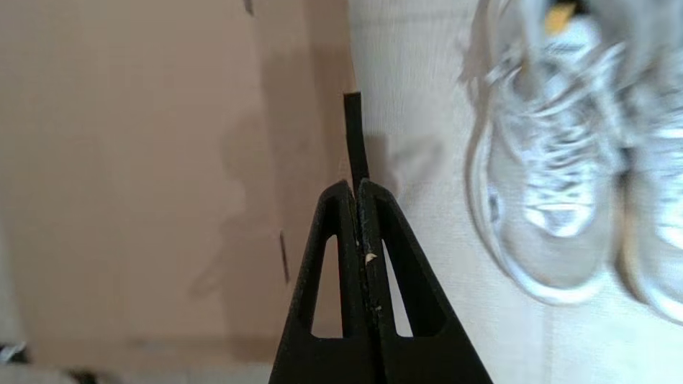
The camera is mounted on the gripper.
Estimate the camera's range to point [112, 177]. [meters] Use a full sentence.
Measured from the camera, point [112, 177] is 0.412 m away.

Depth of point [399, 177] from the viewer, in meters? Use a full sentence.
Measured from the camera, point [399, 177] is 0.483 m away.

Guess how far point [440, 230] is from the lens. [meters] Use a full sentence.
The depth of point [440, 230] is 0.477 m.

What's the depth to point [102, 117], in meters? Use a full sentence.
The camera depth at point [102, 117] is 0.406 m.

Along the viewing direction, how far away is point [173, 14], in meters? Use a full sentence.
From the viewpoint of this photo, point [173, 14] is 0.379 m away.

Kindly provide the distance between point [173, 14] and point [399, 177]. [meters] Use a full sentence.
The estimated distance from point [399, 177] to point [173, 14] is 0.258 m.

How far is point [137, 49] from where the picture was taken, in meters? Use a full sentence.
The range from the camera to point [137, 49] is 0.390 m.

Estimate the camera's range to point [495, 193]. [meters] Use a full sentence.
The distance from the camera to point [495, 193] is 0.419 m.

